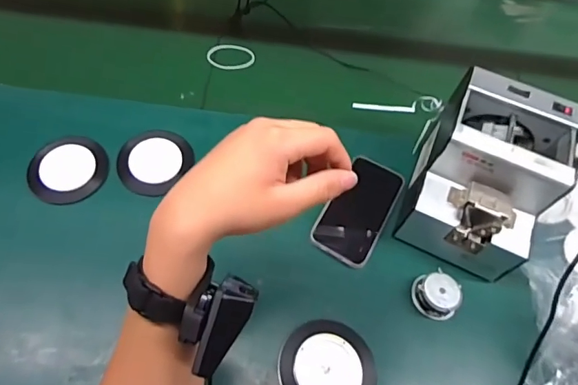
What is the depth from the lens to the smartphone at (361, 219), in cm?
57.2
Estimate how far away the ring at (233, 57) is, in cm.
74.1
